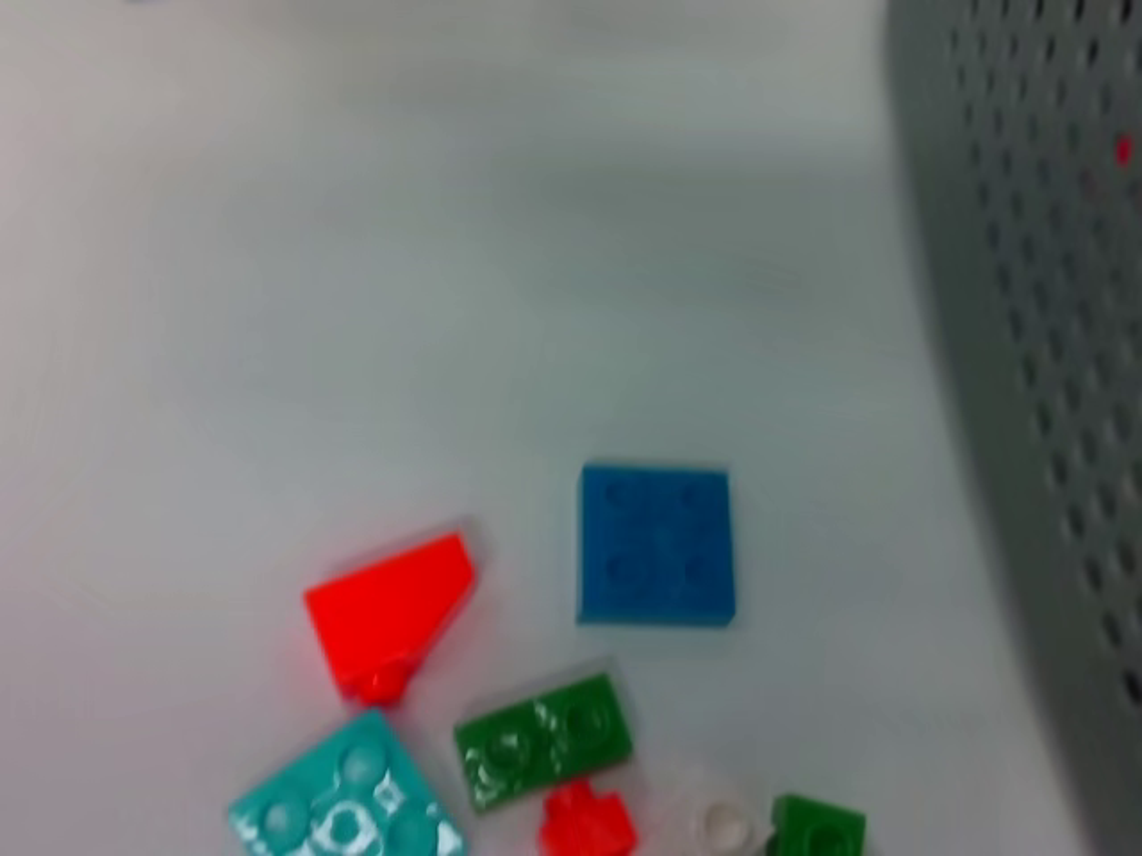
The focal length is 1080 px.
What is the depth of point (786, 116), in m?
0.272
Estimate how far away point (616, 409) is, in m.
0.234
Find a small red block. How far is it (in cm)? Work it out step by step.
Pixel: (382, 614)
Edge pixels: (324, 654), (461, 602)
Size in pixels = sqrt((461 - 324)**2 + (654 - 602)**2) = 147 px
Physical size ~ 2.6 cm
Distance from the camera = focal length * physical size / size in pixels = 1080 * 2.6 / 147 = 19.1 cm
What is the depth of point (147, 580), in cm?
20.8
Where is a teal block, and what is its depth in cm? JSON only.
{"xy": [354, 798], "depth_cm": 19.0}
